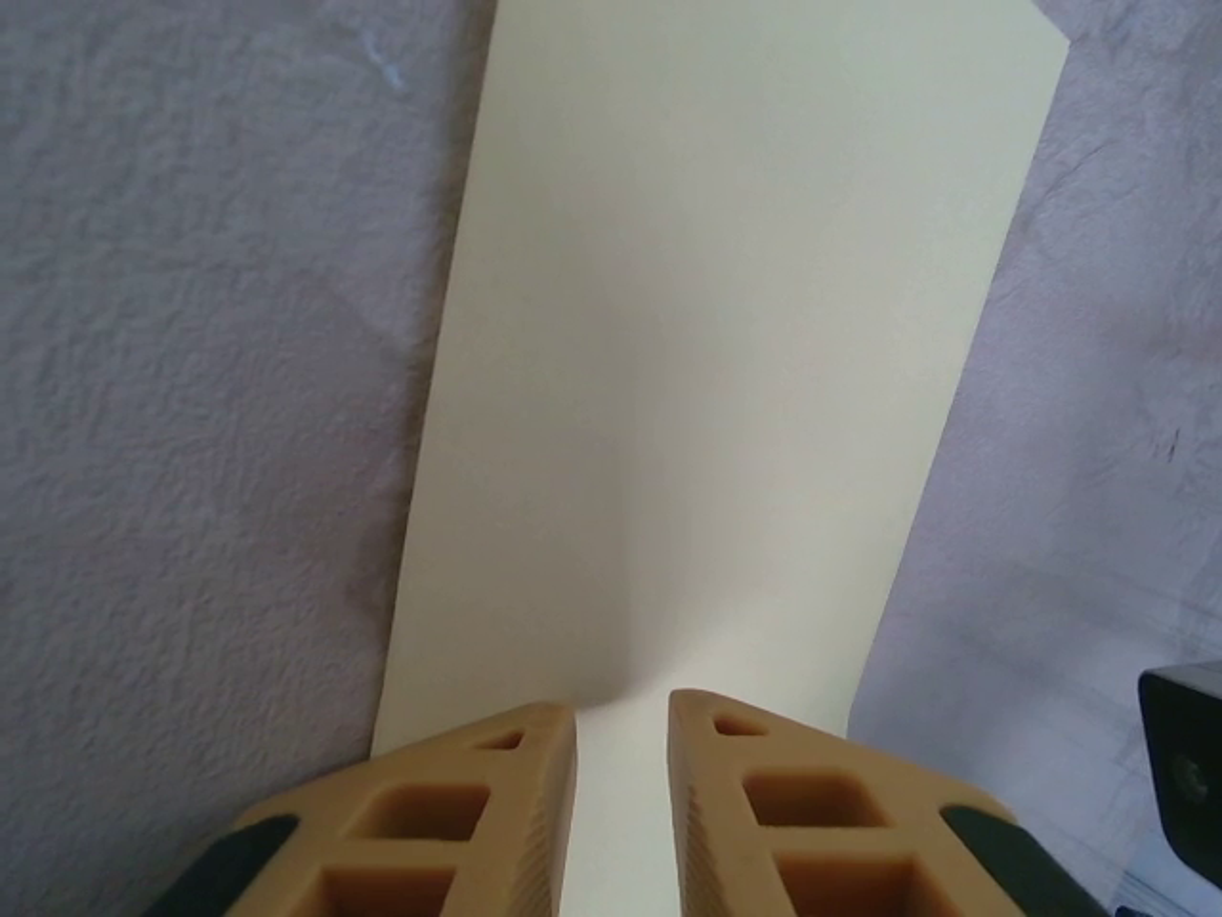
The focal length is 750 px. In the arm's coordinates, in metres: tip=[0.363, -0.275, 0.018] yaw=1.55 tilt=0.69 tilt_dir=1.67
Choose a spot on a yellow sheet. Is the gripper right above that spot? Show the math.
Yellow sheet: pixel (726, 344)
Spot straight below the gripper: (596, 714)
Gap right in the picture: about 0.019 m
Gap up in the picture: about 0.046 m
Picture right, in the arm's axes = (cos(yaw), sin(yaw)) = (cos(1.55), sin(1.55)) = (0.021, 1.000)
Picture up, in the arm's axes = (-sin(yaw), cos(yaw)) = (-1.000, 0.021)
Move = gap right * picture right + gap up * picture up = 0.019 * (0.021, 1.000) + 0.046 * (-1.000, 0.021) = (-0.046, 0.020) m
Target = tip + move = (0.363, -0.275) + (-0.046, 0.020) = (0.317, -0.255) m
Distance to move = sqrt((-0.046)^2 + 0.020^2) = 0.050 m
Lined up (within 0.02 m)? 0.050 >= 0.02, so no
